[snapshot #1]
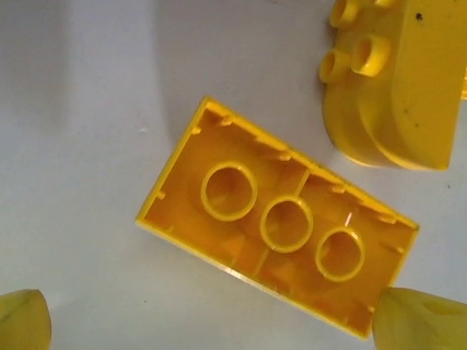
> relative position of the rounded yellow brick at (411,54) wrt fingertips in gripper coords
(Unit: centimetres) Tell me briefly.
4.6 centimetres right, 4.9 centimetres up and 3.0 centimetres forward from the fingertips.
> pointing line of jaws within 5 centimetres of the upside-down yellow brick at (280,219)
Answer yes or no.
Yes.
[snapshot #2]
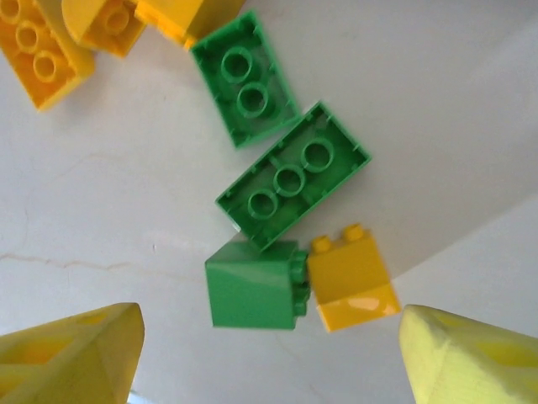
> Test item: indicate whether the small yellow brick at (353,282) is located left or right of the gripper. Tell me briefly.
Right, no doubt.
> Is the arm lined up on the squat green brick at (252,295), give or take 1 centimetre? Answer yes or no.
No.
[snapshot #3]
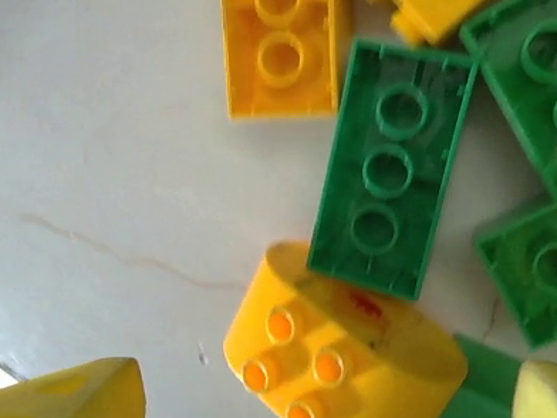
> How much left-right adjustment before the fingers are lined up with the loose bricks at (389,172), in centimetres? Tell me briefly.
Maybe 1.6 centimetres right.
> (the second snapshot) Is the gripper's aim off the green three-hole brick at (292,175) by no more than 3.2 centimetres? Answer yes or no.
Yes.
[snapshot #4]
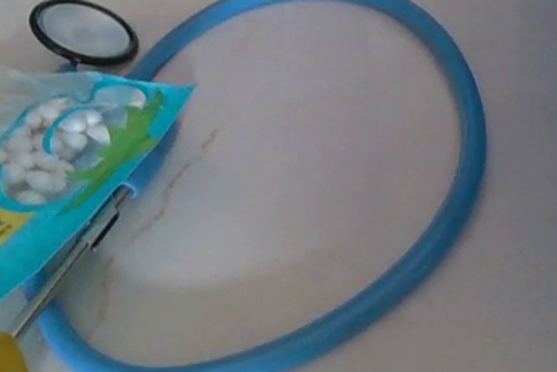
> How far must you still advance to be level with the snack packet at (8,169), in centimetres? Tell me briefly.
The snack packet at (8,169): 10.0 centimetres.
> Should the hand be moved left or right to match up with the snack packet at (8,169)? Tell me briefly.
I'm going with left.
